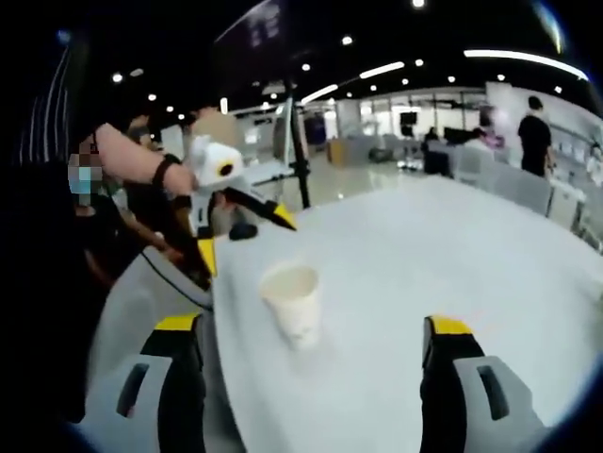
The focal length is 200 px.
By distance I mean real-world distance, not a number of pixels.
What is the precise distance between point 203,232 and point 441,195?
33.60 inches

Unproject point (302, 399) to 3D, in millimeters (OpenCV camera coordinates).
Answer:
(-11, 206, 178)

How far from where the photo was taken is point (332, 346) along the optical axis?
247 mm

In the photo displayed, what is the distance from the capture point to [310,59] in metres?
3.062

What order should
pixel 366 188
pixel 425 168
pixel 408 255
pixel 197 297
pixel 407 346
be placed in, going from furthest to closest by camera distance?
pixel 425 168 > pixel 366 188 > pixel 408 255 > pixel 197 297 > pixel 407 346

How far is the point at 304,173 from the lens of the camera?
0.801 meters

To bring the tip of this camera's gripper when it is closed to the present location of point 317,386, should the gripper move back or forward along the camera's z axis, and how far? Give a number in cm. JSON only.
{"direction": "forward", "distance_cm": 6.6}

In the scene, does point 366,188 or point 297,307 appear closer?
point 297,307

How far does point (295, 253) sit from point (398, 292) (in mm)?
254

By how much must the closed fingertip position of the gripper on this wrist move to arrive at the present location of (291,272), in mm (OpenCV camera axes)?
(-37, -2, 119)

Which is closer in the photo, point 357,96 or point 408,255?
point 408,255

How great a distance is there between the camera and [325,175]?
184.93 inches

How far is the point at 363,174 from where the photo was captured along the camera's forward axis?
4.444 meters

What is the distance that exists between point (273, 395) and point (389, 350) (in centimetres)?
16.5

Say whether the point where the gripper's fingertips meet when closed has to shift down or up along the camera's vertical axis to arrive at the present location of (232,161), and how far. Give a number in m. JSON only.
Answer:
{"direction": "up", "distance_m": 0.155}

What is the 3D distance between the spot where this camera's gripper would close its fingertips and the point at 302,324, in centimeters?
10.2

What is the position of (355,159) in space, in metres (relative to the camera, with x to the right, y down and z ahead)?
(1.174, -1.891, 5.099)

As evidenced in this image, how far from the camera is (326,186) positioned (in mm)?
3875

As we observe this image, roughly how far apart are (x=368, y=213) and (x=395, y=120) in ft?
17.327

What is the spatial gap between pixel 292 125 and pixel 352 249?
1.809 ft

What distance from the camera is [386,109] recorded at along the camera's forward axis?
4.515 m

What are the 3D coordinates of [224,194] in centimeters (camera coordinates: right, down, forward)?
(-14.7, -5.9, 31.1)

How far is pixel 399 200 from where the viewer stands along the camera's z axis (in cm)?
71.1

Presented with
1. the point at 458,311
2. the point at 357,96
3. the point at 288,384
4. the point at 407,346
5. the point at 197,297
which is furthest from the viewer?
the point at 357,96

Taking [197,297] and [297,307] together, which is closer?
[297,307]

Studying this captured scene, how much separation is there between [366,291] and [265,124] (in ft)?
19.305

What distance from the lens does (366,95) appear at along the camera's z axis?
451.1 centimetres
